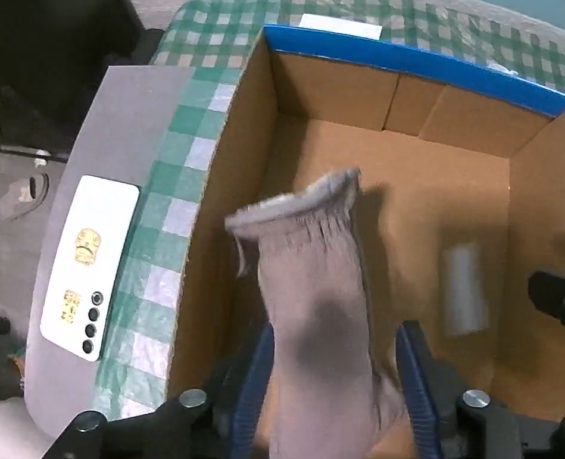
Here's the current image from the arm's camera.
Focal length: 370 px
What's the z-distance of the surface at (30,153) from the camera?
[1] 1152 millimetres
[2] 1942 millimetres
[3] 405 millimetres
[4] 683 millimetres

1

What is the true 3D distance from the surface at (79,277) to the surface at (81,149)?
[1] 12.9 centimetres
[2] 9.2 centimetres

1

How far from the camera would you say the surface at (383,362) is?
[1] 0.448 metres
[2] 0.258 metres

2

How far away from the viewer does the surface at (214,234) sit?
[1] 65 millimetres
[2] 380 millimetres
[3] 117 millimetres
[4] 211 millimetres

4

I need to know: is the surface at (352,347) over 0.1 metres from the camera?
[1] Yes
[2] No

1

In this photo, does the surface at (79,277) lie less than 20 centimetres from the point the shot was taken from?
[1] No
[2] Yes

1

